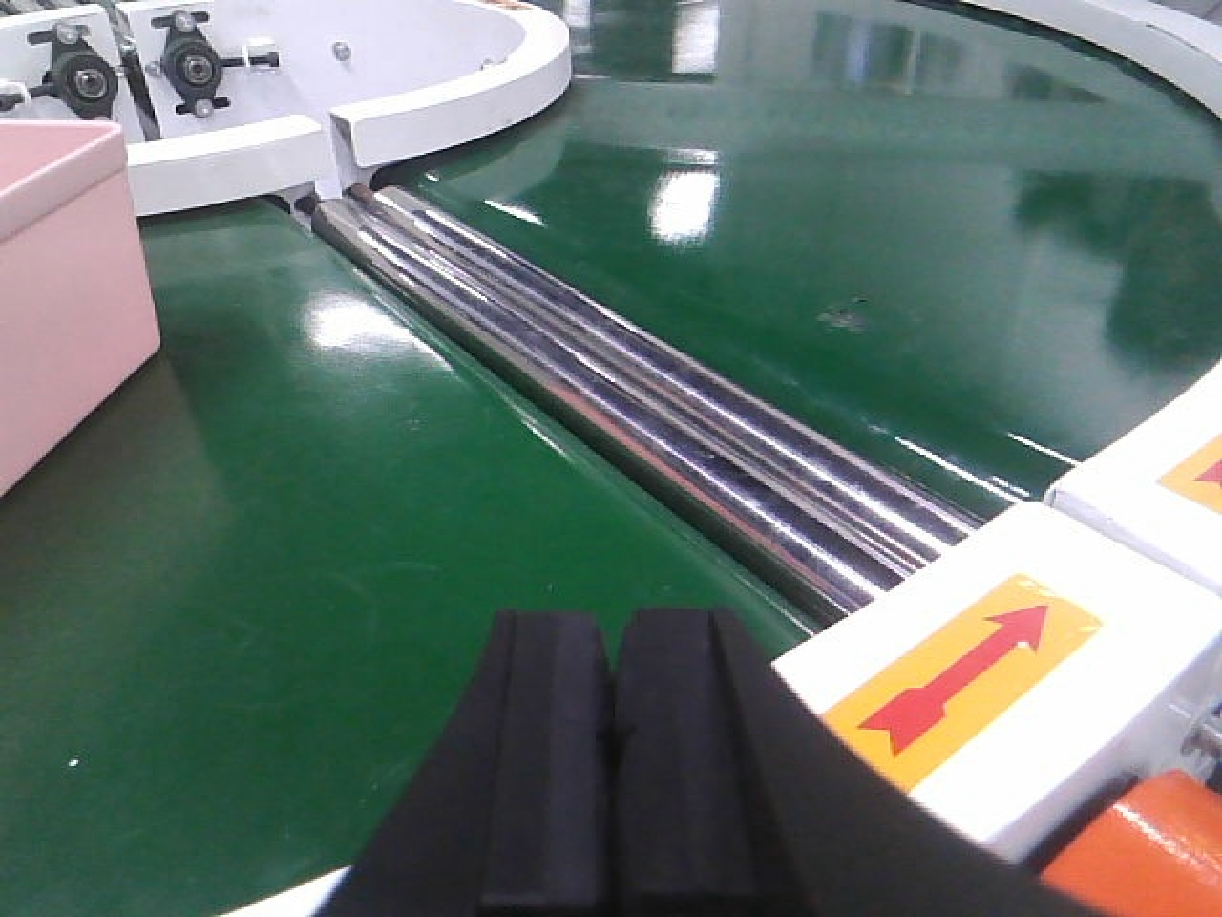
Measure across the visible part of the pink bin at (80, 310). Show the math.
Actual size ≈ 12.6 cm
Edge pixels: (80, 121), (80, 423)
Apparent size = 423 − 121 = 302 px
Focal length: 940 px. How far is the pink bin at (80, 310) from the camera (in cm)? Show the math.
Depth = focal length × actual size ÷ apparent size = 940 × 12.6 ÷ 302 = 39.2 cm
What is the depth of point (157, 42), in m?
1.005
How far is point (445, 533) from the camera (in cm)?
34.1
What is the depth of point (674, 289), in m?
0.498
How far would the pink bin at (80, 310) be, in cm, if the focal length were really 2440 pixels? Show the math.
Depth = focal length × actual size ÷ apparent size = 2440 × 12.6 ÷ 302 = 101.8 cm
